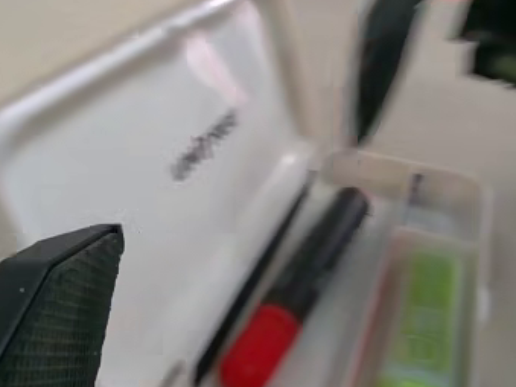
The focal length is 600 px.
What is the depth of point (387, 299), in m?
0.240
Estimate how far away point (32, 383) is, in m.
0.067
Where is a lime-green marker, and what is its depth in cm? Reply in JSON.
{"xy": [404, 380], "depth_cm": 20.3}
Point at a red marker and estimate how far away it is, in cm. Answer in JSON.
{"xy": [286, 303], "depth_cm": 22.3}
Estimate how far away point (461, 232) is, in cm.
28.5
